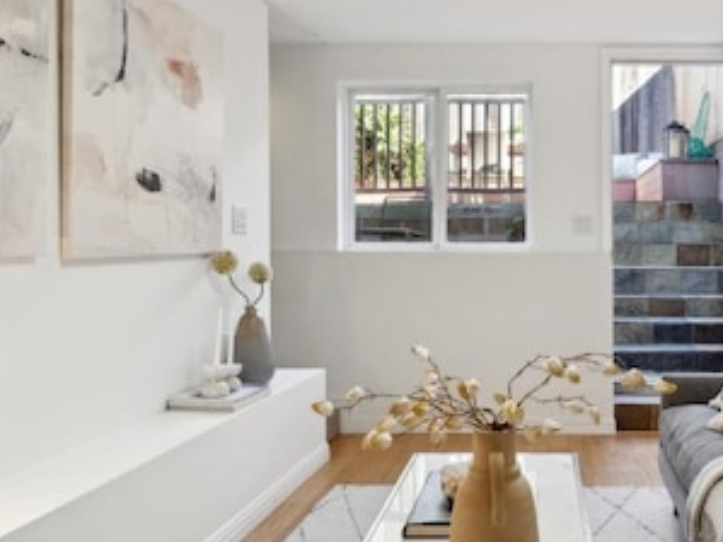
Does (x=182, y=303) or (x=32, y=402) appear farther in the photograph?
(x=182, y=303)

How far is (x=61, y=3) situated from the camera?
109 inches

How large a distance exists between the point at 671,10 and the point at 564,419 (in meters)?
2.49

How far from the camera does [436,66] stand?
5.16 metres

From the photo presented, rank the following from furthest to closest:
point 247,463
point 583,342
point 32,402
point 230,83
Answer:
point 583,342 → point 230,83 → point 247,463 → point 32,402

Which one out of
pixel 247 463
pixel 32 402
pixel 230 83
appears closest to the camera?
pixel 32 402

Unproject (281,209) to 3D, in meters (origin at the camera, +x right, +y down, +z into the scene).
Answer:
(-0.47, -0.38, 5.43)

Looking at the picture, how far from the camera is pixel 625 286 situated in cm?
602

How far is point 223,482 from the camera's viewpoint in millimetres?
3132

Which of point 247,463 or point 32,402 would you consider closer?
point 32,402

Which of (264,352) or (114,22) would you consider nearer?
(114,22)

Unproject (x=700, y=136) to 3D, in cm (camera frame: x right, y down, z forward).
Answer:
(311, -125, 717)

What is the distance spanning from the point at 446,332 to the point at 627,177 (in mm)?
3806

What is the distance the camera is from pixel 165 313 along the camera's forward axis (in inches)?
132

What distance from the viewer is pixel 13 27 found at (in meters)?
2.49

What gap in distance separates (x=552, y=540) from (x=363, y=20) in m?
3.53

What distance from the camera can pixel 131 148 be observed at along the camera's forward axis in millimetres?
3060

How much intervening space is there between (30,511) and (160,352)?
124cm

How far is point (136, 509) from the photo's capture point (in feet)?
8.19

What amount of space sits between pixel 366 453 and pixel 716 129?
174 inches

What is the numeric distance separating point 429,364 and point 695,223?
503 cm

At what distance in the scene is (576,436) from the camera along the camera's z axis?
4764mm

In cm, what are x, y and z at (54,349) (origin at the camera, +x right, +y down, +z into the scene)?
(-90, 25, 267)
